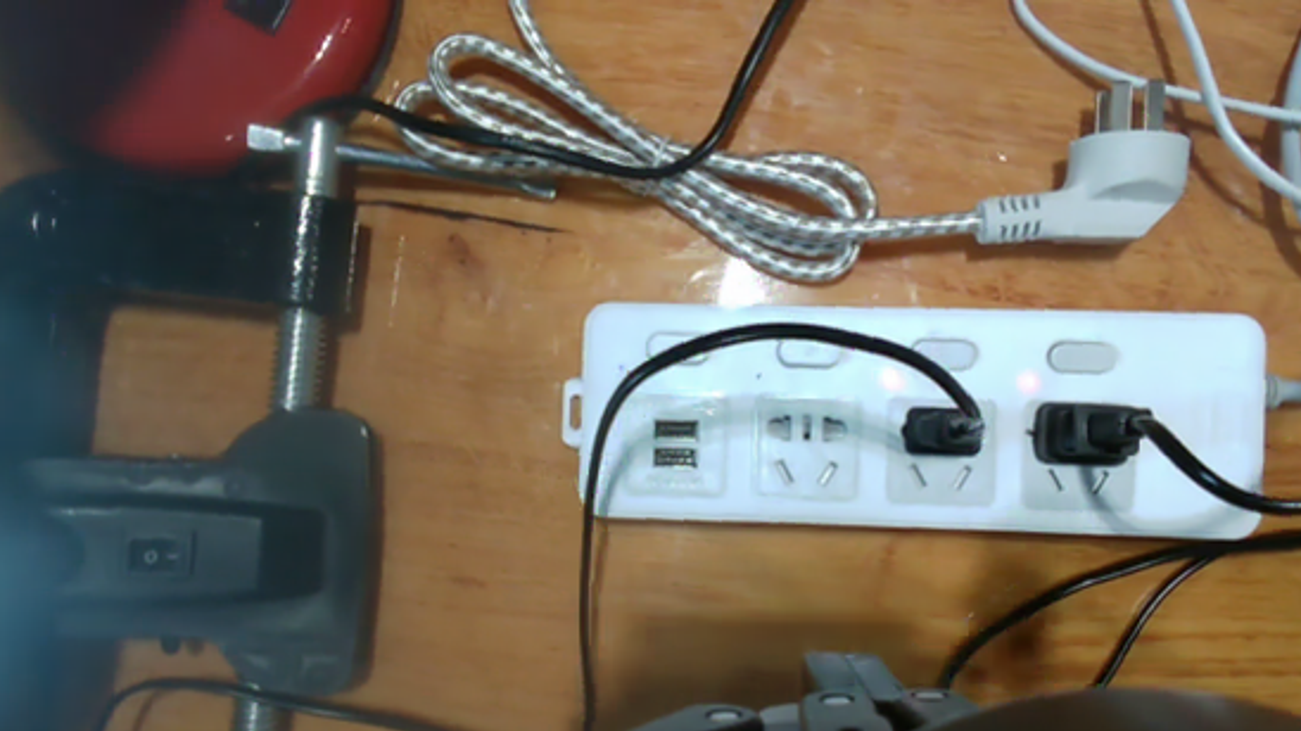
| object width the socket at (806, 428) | 0.032 metres. |
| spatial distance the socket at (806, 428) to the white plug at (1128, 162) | 0.130 metres. |
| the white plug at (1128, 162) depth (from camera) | 0.338 metres. |
